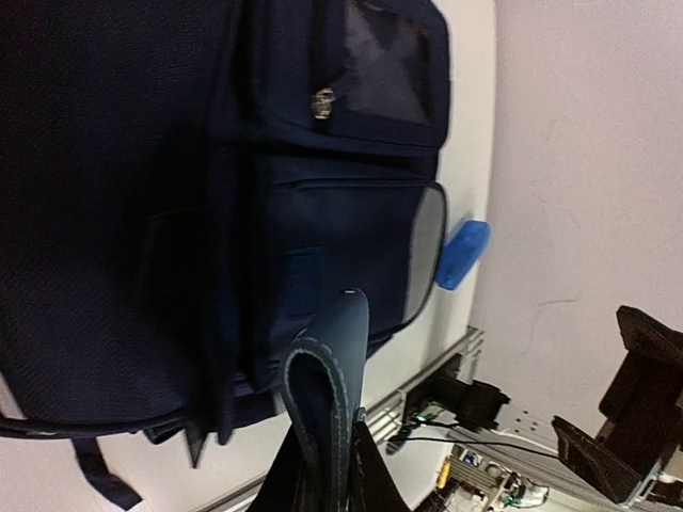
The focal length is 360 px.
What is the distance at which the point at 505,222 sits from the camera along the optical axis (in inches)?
26.82

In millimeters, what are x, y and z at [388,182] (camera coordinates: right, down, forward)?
(37, -44, 236)

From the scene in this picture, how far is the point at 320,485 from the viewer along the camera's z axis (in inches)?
2.72

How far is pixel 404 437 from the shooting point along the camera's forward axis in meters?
0.617

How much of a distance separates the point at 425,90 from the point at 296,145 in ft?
0.409

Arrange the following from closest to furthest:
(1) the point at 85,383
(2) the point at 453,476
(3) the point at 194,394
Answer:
(1) the point at 85,383 < (3) the point at 194,394 < (2) the point at 453,476

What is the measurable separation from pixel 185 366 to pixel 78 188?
102 mm

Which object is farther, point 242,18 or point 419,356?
point 419,356

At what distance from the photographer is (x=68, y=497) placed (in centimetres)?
20.6

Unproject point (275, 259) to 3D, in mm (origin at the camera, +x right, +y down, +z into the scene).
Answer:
(-30, 5, 189)

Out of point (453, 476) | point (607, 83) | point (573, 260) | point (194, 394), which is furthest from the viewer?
point (453, 476)

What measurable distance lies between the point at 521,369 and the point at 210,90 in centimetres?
80.5

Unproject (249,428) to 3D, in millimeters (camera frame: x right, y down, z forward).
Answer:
(-88, 190, 347)

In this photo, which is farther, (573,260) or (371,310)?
(573,260)

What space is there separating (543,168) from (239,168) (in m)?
0.638

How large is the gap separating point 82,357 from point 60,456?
18.4 centimetres

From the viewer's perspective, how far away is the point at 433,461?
0.818 m

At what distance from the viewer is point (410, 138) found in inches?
9.53

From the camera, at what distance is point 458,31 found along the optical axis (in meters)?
0.476

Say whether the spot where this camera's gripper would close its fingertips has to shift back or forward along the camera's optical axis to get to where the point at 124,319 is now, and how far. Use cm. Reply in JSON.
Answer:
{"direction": "forward", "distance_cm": 4.1}

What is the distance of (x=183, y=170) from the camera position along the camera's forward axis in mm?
138

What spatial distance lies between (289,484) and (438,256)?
0.852ft

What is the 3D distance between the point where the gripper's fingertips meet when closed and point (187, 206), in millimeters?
107

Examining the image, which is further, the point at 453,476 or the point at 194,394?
the point at 453,476

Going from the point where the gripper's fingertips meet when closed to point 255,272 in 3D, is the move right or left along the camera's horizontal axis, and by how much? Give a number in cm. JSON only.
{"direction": "left", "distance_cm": 3.9}

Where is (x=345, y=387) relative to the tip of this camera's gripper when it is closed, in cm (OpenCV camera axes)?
(0.2, -2.3, -2.2)

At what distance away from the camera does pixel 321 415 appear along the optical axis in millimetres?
70
